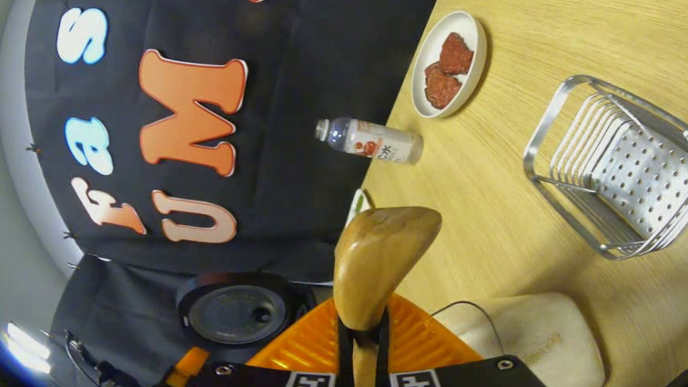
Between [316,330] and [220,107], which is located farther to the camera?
[220,107]

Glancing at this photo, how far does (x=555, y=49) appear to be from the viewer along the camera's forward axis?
0.210 meters

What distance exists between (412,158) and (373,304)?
16.96 inches

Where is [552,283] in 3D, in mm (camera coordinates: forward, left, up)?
(201, -183, -99)

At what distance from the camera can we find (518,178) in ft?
0.892

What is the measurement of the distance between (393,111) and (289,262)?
79.6cm

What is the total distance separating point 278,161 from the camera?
2.613 ft

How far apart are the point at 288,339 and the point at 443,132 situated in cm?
42.4

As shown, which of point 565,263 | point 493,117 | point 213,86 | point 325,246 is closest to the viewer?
point 565,263

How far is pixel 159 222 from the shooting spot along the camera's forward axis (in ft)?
2.965

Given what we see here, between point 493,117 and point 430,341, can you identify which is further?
point 493,117

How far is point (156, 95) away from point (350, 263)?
771mm

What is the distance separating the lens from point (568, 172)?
0.204 meters

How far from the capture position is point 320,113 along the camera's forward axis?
705 millimetres

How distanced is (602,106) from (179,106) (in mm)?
821

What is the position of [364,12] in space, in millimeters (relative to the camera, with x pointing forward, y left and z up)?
(527, -40, 450)

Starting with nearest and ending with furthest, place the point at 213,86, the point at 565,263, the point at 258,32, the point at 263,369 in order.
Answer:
1. the point at 263,369
2. the point at 565,263
3. the point at 258,32
4. the point at 213,86

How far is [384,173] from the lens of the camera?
0.691 meters

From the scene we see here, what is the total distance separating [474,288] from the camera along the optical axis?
0.311 m

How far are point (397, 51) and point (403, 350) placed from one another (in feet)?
2.232

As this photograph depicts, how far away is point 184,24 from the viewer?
495 mm

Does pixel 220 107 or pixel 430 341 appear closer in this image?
pixel 430 341

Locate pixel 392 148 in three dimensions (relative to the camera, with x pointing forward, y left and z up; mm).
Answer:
(481, -82, 85)
